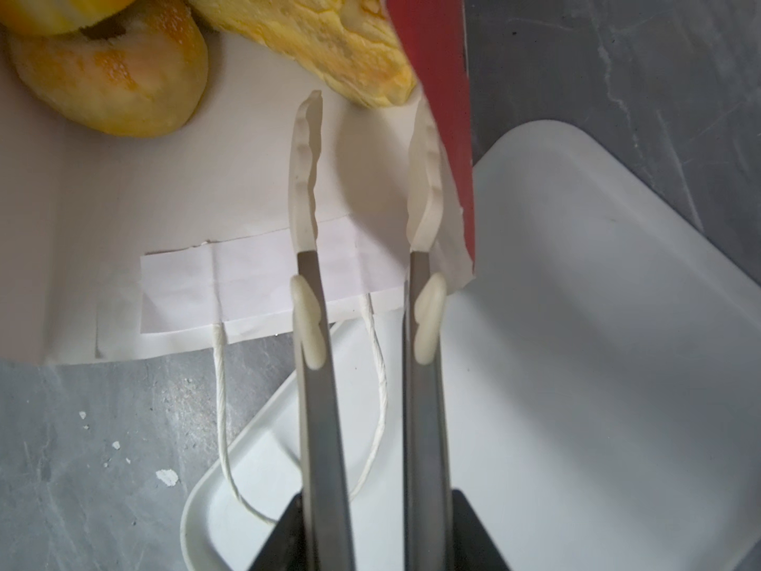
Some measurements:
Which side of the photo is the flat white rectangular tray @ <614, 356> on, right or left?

right

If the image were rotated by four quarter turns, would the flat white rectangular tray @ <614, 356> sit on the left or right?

right

